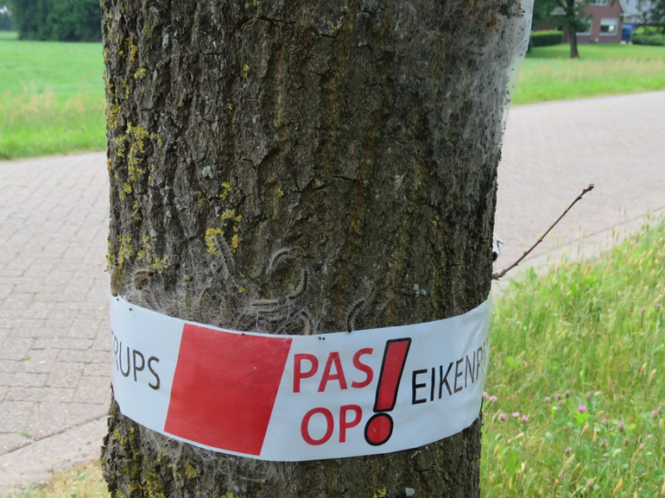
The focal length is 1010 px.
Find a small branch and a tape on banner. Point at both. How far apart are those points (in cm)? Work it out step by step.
Small branch: pixel (542, 236), depth ~ 85.4 cm
Tape on banner: pixel (300, 385), depth ~ 65.6 cm
Offset in the image plane ~ 22.1 cm
Depth offset = 85.4 - 65.6 = 19.8 cm
Straight-line distance = sqrt(offset in the image plane**2 + depth offset**2) = sqrt(22.1**2 + 19.8**2) = 29.7 cm
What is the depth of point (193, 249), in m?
0.667
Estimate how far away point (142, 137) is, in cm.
66.5
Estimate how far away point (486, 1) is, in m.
0.647
